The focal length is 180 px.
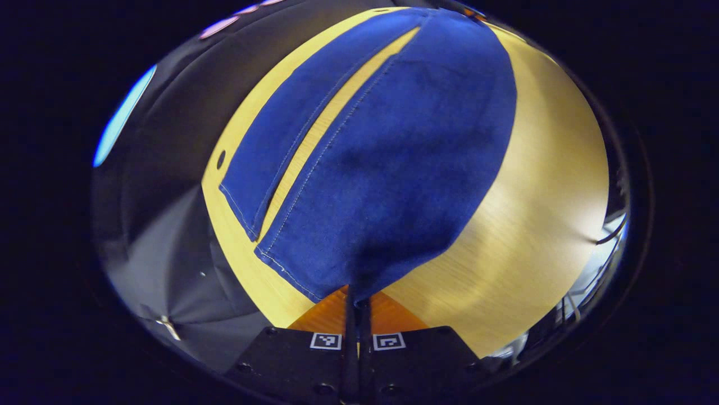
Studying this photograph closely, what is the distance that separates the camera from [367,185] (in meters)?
0.133

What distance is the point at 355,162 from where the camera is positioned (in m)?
0.141

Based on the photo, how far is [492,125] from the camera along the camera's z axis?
0.304 feet

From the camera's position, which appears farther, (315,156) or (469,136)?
(315,156)

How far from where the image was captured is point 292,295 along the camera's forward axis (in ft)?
0.526

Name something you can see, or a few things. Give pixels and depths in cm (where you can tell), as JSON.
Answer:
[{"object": "jeans", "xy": [393, 152], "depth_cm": 12.8}, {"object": "table", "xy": [540, 208]}]

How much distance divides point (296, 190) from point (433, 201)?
12.5 centimetres

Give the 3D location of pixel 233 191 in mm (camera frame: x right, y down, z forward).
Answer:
(-207, -26, 245)

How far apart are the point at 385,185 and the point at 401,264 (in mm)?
63

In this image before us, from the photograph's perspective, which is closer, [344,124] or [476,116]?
[476,116]

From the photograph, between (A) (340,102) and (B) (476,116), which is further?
(A) (340,102)

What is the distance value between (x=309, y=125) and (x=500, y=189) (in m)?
0.200

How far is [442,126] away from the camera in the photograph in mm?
112

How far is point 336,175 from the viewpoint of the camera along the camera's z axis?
0.148 meters

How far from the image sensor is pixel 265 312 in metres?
0.181

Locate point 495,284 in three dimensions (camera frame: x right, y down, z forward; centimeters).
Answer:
(9.4, 6.2, 8.5)

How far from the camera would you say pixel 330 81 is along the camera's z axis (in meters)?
0.186

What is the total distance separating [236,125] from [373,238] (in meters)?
0.495
